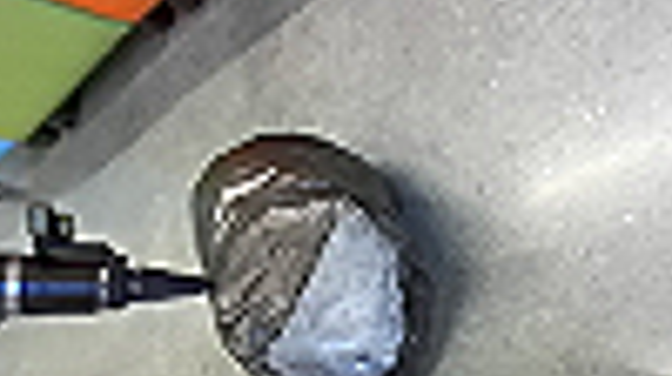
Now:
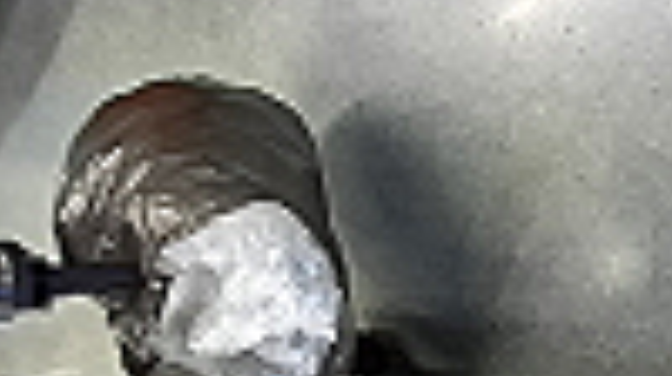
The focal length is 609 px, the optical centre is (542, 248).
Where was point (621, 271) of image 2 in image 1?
out of view
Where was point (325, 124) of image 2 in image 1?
hidden
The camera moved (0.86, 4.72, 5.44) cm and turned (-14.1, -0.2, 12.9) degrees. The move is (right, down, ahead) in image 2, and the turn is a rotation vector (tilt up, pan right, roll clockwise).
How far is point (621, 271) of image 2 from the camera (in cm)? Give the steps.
In image 1: out of view, so can't triangulate
Depth by eye ≈ 60.2 cm
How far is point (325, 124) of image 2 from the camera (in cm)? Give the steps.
In image 1: hidden, so can't triangulate
Depth by eye ≈ 78.2 cm
